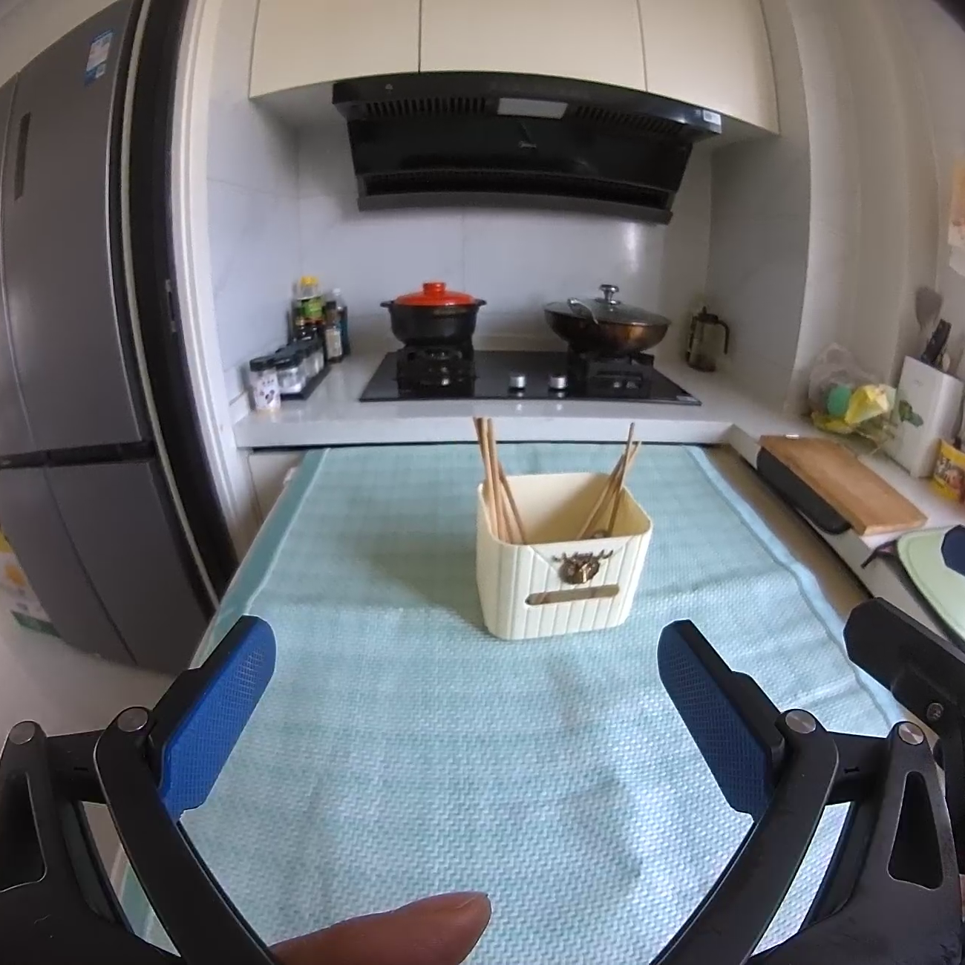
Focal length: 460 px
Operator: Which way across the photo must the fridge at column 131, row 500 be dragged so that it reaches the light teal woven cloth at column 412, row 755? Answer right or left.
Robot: right
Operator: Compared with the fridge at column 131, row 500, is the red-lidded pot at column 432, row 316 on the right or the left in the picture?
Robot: right
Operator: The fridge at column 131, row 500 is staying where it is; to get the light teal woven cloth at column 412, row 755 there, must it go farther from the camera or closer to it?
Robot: farther
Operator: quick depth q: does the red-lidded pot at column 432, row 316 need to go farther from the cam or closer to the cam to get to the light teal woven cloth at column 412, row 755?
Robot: closer
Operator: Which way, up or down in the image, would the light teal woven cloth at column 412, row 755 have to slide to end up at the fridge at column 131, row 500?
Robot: up
